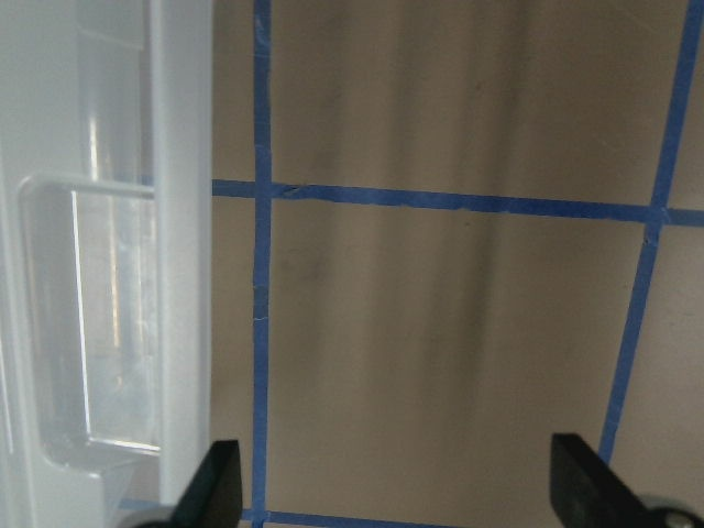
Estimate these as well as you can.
Q: Can you estimate how far pixel (510, 255) is from pixel (424, 314)? I need it in meters. Number only.
A: 0.065
Q: How far is it from pixel (259, 468) over to pixel (564, 305)? I need it in meters. Number only.
A: 0.238
Q: How far is it from pixel (299, 431) over to pixel (240, 241)? I need it in meters. Number only.
A: 0.139
Q: What's the depth to pixel (299, 431)? I need it in meters. Number only.
A: 0.353
